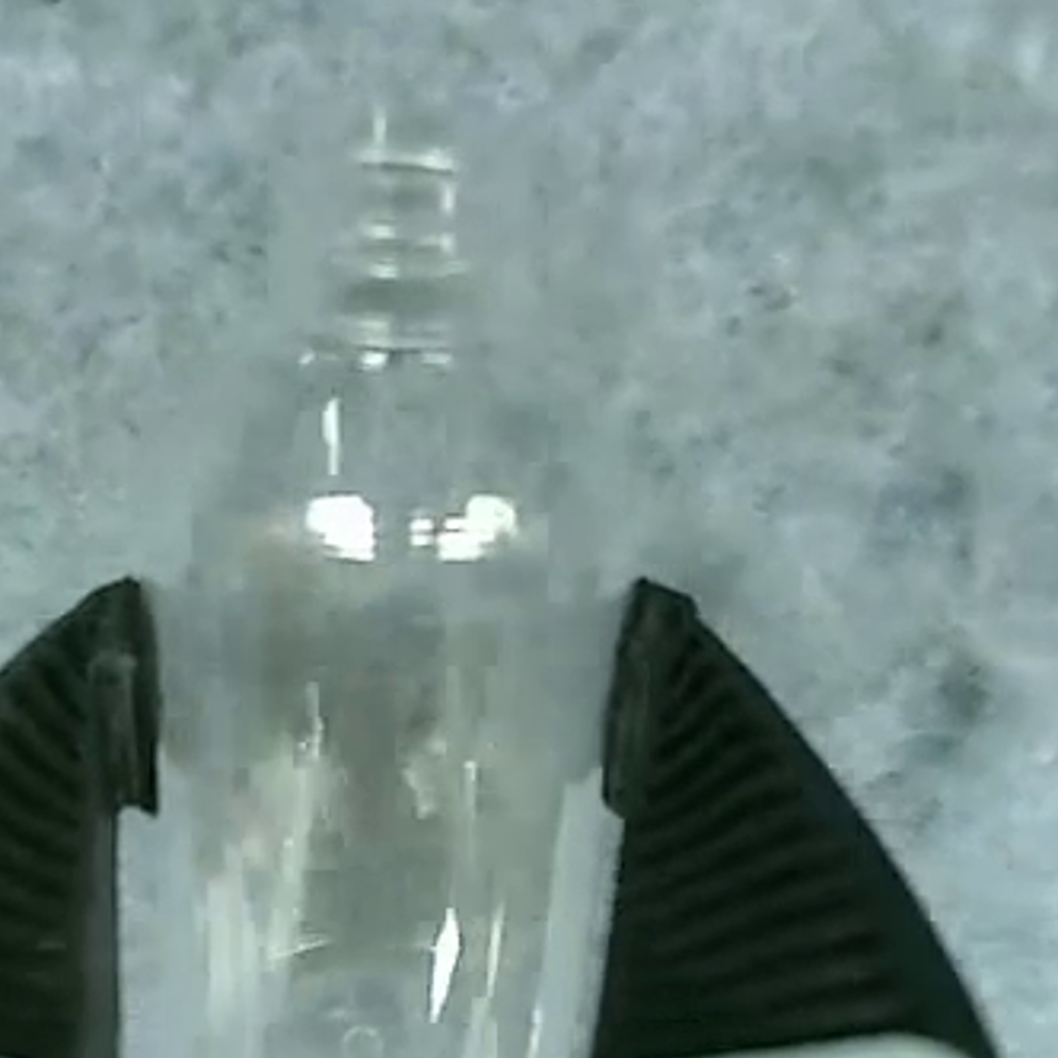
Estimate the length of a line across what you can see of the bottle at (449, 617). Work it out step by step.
True size ≈ 4.0 cm
Edge pixels: (160, 614), (619, 620)
Size in pixels = √((619 − 160)² + (620 − 614)²) = 459 px
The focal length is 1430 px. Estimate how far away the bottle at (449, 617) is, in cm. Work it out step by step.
Distance from the camera = focal length × true size ÷ size in pixels = 1430 × 4.0 ÷ 459 = 12.5 cm
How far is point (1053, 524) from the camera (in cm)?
12.9
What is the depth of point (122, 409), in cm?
11.6
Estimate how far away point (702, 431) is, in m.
0.12
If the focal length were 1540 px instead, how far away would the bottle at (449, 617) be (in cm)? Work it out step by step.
Distance from the camera = focal length × true size ÷ size in pixels = 1540 × 4.0 ÷ 459 = 13.4 cm
